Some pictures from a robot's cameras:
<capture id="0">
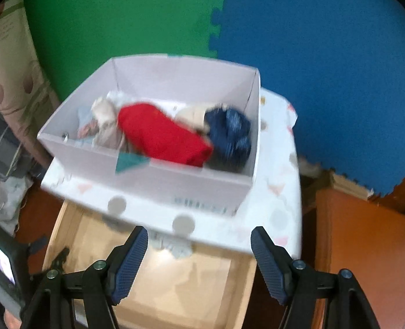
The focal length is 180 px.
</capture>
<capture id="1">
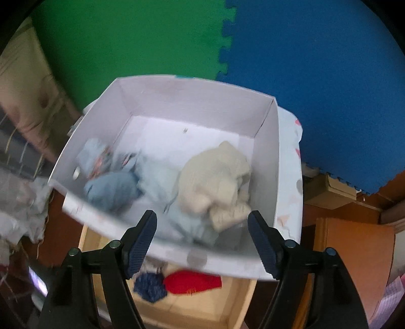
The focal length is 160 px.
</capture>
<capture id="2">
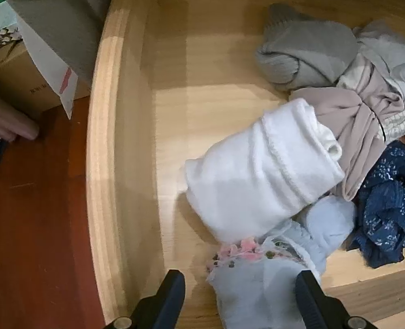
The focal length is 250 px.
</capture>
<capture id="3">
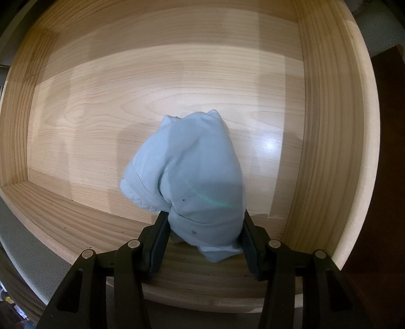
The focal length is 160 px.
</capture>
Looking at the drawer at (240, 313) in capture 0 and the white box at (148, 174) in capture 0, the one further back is the drawer.
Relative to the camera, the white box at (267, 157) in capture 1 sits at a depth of 20 cm.
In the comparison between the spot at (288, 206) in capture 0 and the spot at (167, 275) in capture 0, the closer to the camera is the spot at (288, 206) in capture 0.
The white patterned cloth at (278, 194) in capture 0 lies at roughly 25 cm from the camera.
